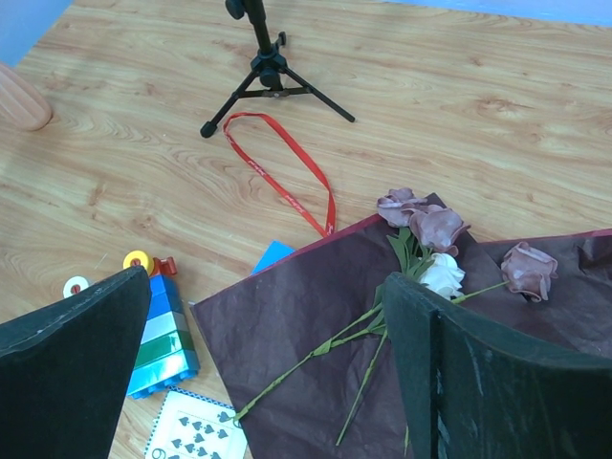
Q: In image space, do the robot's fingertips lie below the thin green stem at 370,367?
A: no
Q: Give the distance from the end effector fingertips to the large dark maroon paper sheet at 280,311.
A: around 24.1 centimeters
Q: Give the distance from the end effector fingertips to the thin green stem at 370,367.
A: around 23.8 centimeters
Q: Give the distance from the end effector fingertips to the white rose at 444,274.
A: around 25.1 centimeters
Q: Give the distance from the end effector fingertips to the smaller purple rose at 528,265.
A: around 28.4 centimeters
